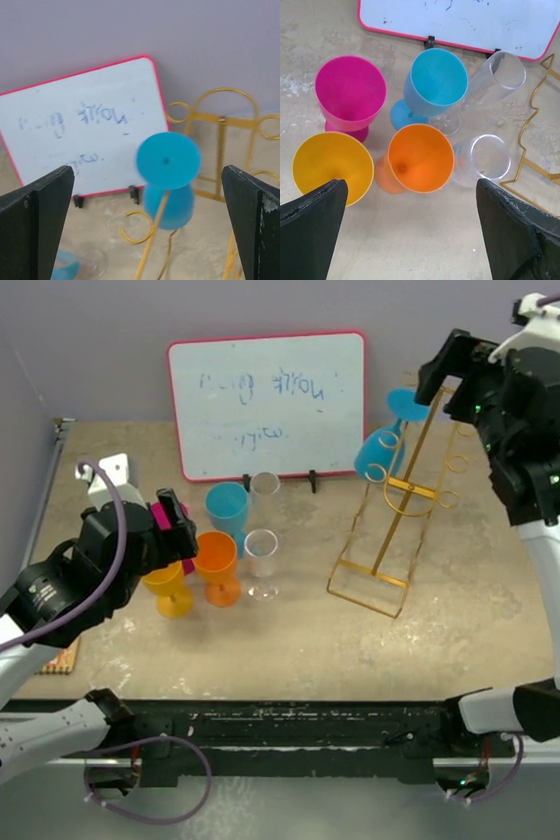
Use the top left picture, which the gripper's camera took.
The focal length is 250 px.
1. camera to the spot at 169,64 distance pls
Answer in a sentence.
The depth of the spot at 169,64 is 55.9 cm.
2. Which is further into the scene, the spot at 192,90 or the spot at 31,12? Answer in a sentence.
Of the spot at 192,90 and the spot at 31,12, the more distant from the viewpoint is the spot at 192,90.
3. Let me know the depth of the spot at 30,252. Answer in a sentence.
In this image, the depth of the spot at 30,252 is roughly 9.6 cm.
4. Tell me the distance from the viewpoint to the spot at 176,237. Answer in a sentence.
From the viewpoint of this photo, the spot at 176,237 is 56.5 cm away.
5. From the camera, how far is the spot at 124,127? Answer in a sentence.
From where the picture was taken, the spot at 124,127 is about 58.1 cm away.
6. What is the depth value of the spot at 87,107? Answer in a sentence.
The spot at 87,107 appears at a camera distance of 58.0 cm.
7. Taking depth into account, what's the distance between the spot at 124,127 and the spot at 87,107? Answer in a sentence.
A straight line from the spot at 124,127 to the spot at 87,107 would be 9.4 cm long.
